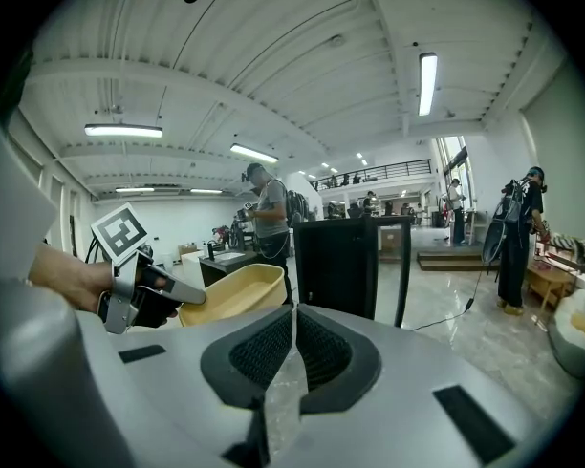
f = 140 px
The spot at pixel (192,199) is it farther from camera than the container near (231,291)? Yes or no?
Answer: Yes
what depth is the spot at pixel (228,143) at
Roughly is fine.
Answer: 269 centimeters
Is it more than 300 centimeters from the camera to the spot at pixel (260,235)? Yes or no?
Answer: No
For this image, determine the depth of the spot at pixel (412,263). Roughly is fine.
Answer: 247 centimeters
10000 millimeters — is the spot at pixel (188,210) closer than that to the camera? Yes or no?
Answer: Yes
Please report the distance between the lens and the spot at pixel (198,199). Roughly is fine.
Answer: 500 centimeters
